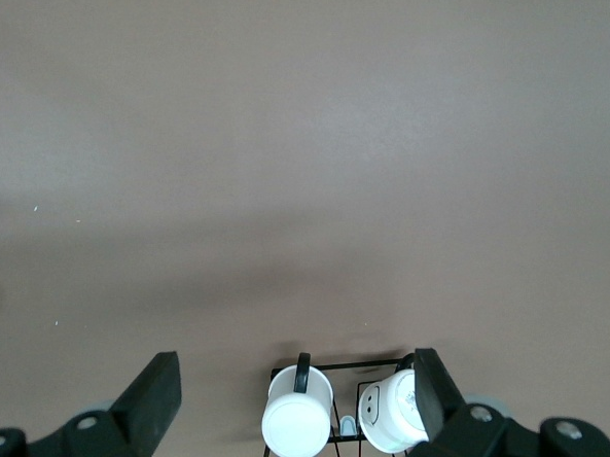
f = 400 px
### Quick sanity check: is the cup @ (297, 411) closer than 30 centimeters to the end effector tips?
Options: No | Yes
No

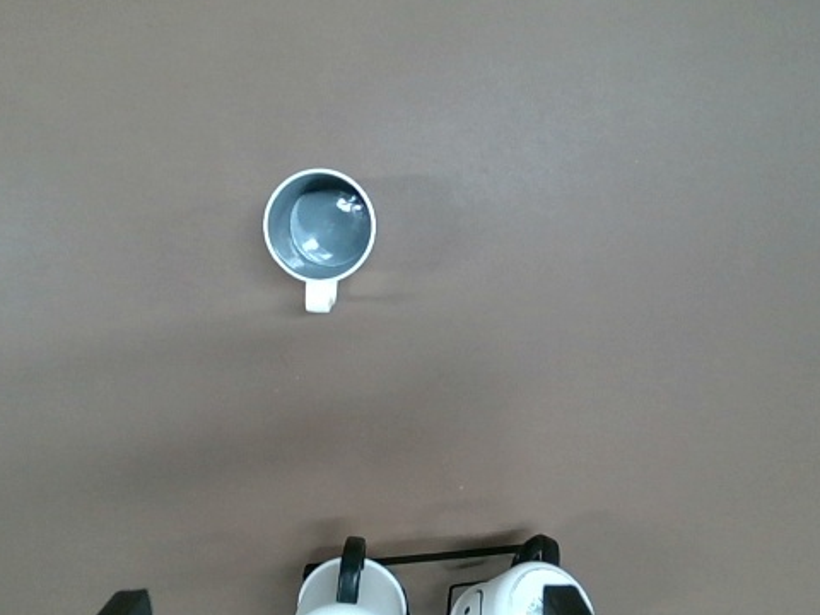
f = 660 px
### Quick sanity check: is the cup @ (351, 602) closer than 70 centimeters to the end effector tips?
Options: No | Yes
Yes

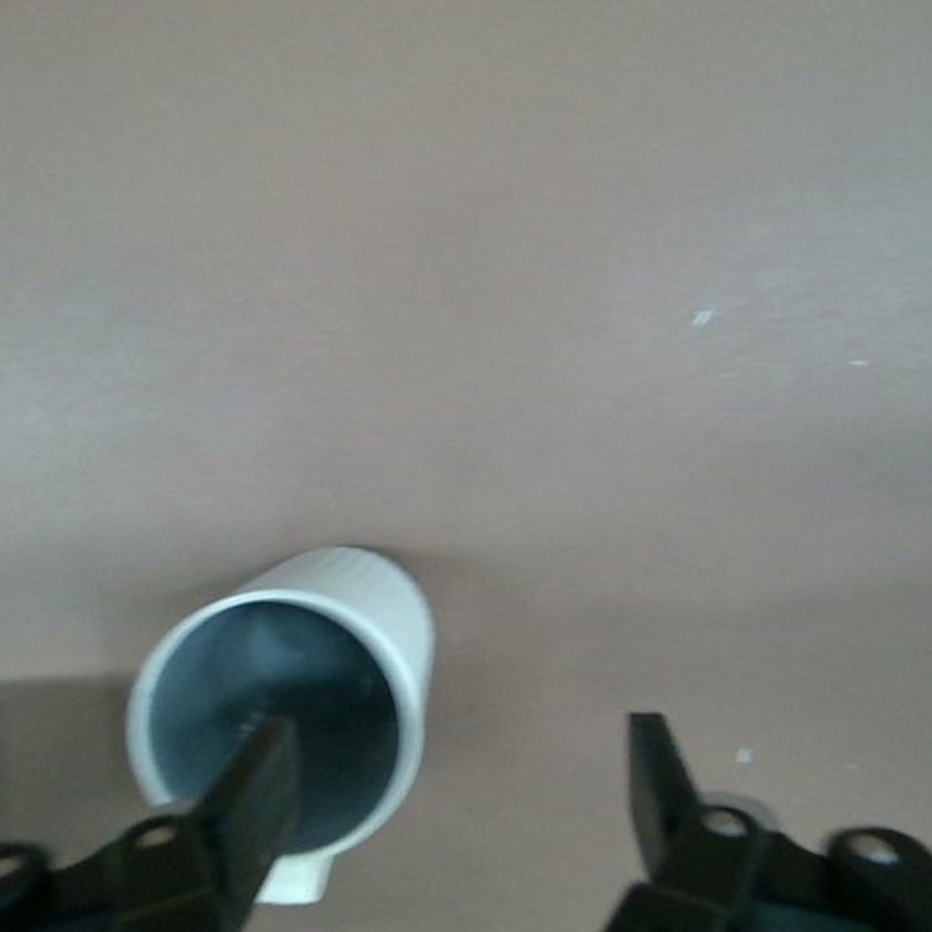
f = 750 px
### Quick sanity check: is the cup closer than 9 centimeters to the end effector tips?
Options: No | Yes
No

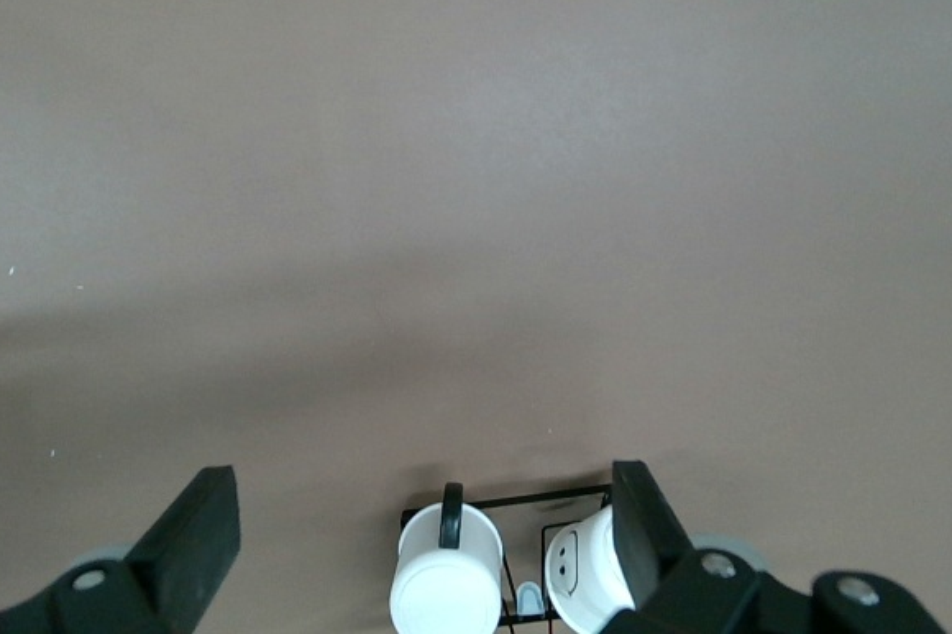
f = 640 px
### Quick sanity check: is the cup @ (448, 572) closer than 20 centimeters to the end effector tips?
Options: Yes | No
No

